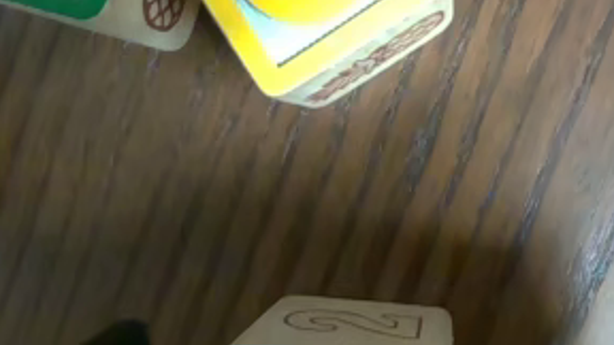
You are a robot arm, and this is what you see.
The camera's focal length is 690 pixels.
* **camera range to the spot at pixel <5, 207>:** 13 cm
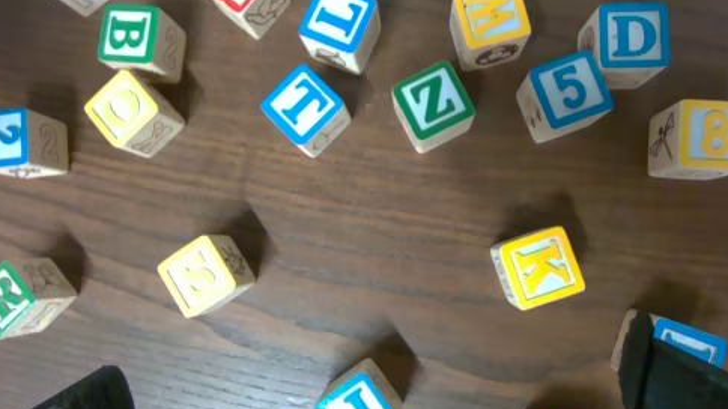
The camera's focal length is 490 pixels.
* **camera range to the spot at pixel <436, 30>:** 26 cm
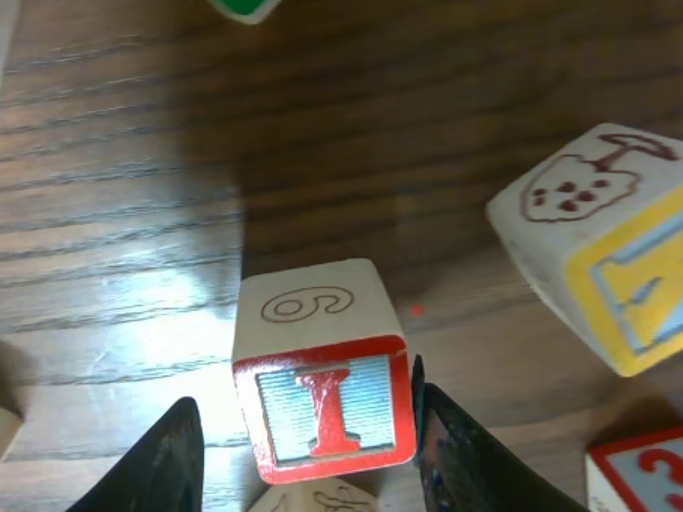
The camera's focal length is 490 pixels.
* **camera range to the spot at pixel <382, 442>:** 9 cm
